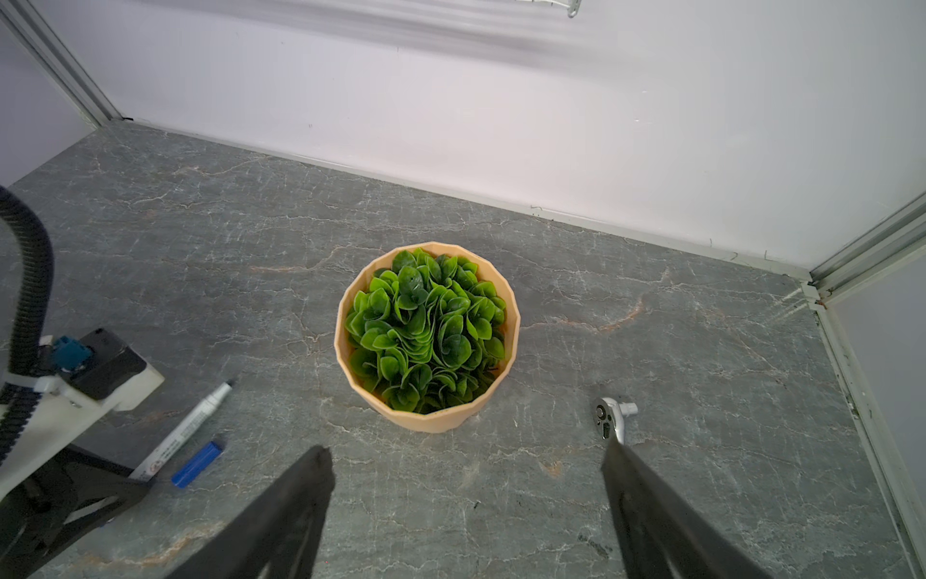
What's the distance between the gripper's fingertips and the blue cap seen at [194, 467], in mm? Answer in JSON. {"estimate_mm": 315}
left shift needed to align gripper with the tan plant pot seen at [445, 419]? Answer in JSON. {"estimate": true}
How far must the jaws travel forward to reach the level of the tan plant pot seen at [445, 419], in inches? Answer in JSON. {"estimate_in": 3.7}
